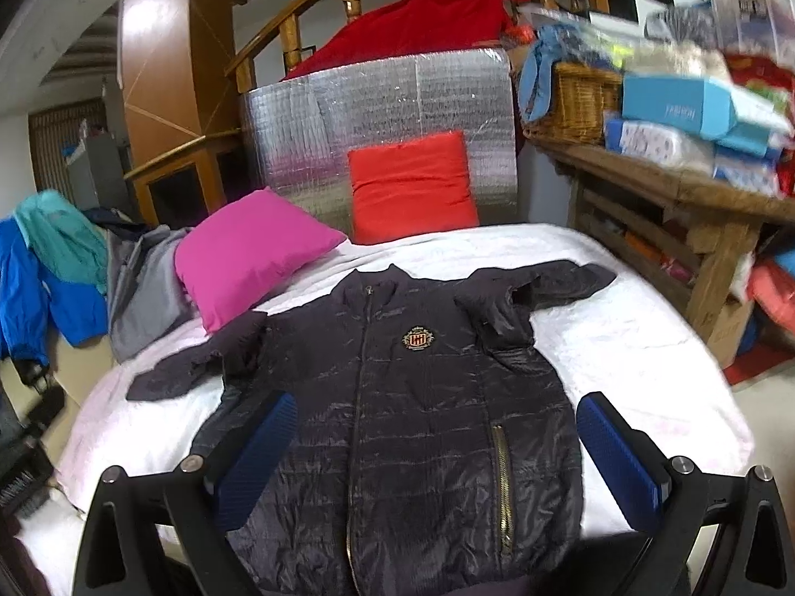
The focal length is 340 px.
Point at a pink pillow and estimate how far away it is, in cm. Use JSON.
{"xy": [252, 244], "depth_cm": 70.1}
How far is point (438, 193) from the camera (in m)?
1.04
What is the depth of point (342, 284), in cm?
69.2
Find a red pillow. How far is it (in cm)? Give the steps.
Position in the image: (411, 187)
Endpoints: (353, 197), (468, 178)
Apparent span = sqrt((468 - 353)**2 + (197 - 178)**2) = 117 px
Real span ~ 38.7 cm
Distance from the camera = focal length * real span / apparent span = 340 * 38.7 / 117 = 112.5 cm
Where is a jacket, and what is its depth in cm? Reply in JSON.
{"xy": [429, 471], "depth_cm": 32.1}
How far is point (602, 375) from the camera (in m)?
0.43
